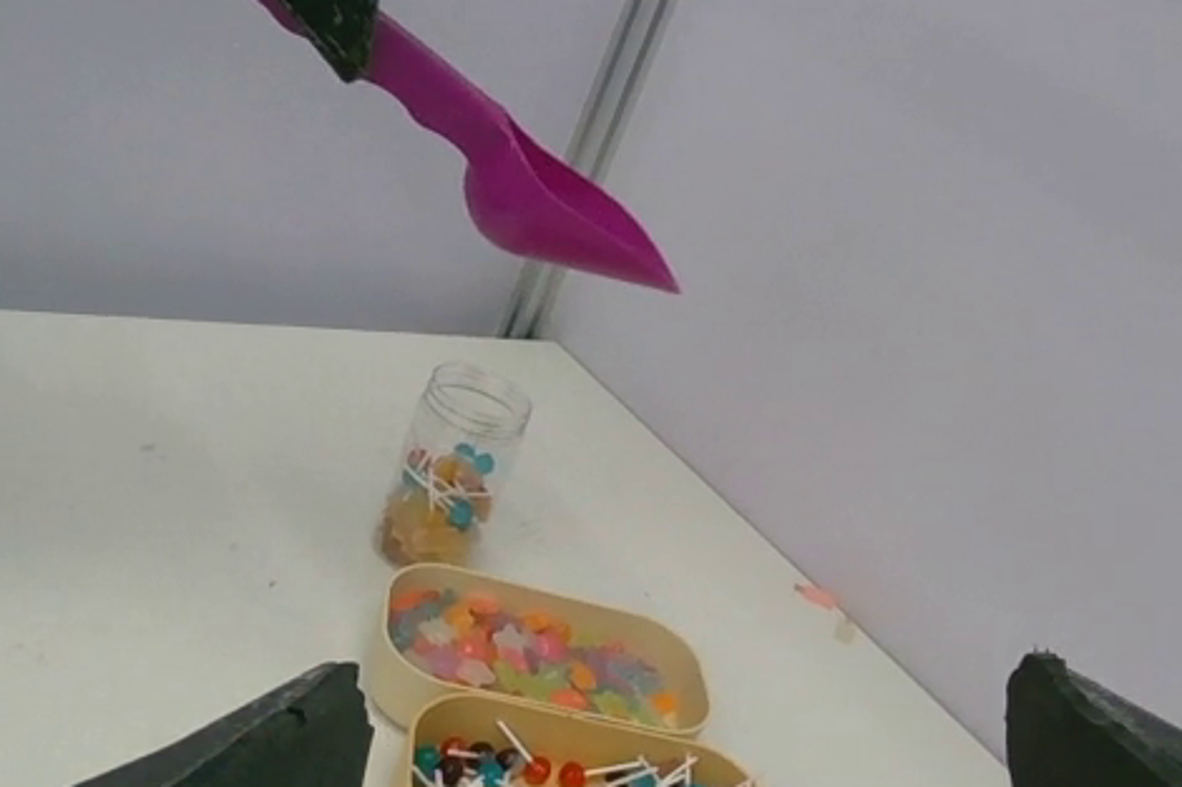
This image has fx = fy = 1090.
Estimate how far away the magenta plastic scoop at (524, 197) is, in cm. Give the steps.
True size ≈ 13.6 cm
Edges: (367, 68), (625, 280)
Size in the image = √((625 - 367)² + (280 - 68)²) = 334 px
Depth = focal length × true size / size in the image = 1090 × 13.6 / 334 = 44.4 cm
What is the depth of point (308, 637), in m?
0.583
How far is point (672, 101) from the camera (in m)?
0.951
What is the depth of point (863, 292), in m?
0.833
